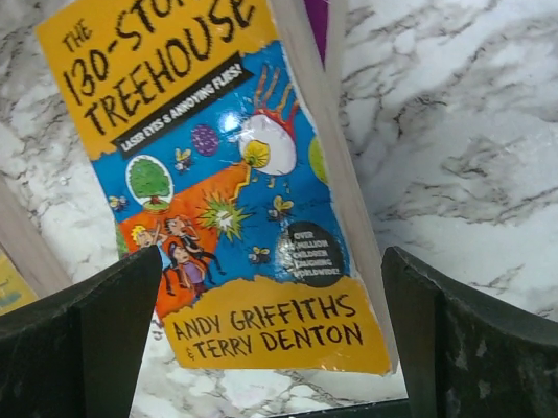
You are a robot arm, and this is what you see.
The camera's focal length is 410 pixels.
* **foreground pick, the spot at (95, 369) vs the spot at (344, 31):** The spot at (95, 369)
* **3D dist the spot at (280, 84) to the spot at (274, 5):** 27 millimetres
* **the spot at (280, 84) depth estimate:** 153 millimetres
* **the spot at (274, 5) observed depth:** 144 millimetres
